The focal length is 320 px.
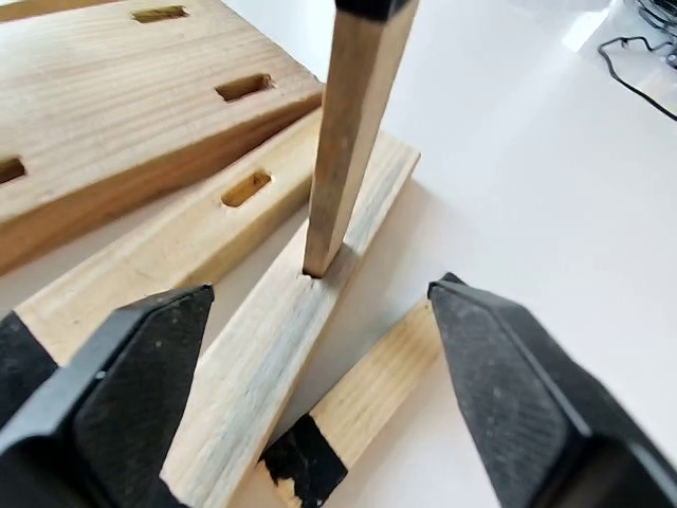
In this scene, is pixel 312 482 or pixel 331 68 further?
pixel 312 482

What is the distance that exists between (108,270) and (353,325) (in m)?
0.102

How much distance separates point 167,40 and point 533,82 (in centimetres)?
34.1

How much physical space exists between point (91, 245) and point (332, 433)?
13.0 cm

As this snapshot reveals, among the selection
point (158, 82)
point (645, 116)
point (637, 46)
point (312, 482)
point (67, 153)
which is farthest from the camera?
point (637, 46)

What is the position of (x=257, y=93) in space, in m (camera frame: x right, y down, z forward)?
(-0.042, -0.103, 0.186)

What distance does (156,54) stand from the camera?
183 mm

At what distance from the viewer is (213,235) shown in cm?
13.7

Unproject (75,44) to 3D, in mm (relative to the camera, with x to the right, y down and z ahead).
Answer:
(-139, -125, 172)

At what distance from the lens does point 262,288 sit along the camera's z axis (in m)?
0.131

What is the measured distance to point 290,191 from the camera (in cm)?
15.9

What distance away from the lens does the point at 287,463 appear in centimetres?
11.2

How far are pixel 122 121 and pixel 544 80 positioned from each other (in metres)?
0.395

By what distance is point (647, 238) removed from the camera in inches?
9.50

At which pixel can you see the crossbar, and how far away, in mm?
(353,118), 69 mm

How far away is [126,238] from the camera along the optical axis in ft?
0.419

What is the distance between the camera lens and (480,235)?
20.0cm

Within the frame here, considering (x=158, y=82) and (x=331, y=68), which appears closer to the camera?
(x=331, y=68)
